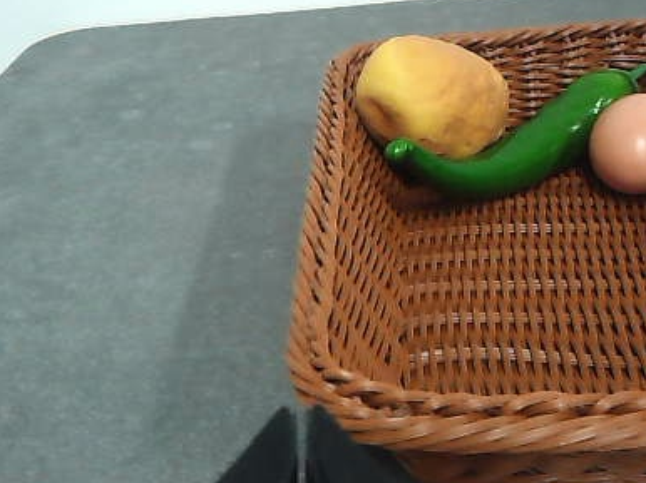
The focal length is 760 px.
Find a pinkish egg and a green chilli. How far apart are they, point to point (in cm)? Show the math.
Pinkish egg: at (640, 141), depth: about 34.5 cm
Green chilli: at (516, 146), depth: about 36.8 cm
Difference across the image: about 4.9 cm
Depth difference = 36.8 - 34.5 = 2.3 cm
Total distance = sqrt(difference across the image^2 + depth difference^2) = sqrt(4.9^2 + 2.3^2) = 5.4 cm
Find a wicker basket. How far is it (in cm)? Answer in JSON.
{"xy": [558, 430], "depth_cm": 19.2}
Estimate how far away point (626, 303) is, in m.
0.30
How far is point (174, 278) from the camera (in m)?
0.36
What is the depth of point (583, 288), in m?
0.32
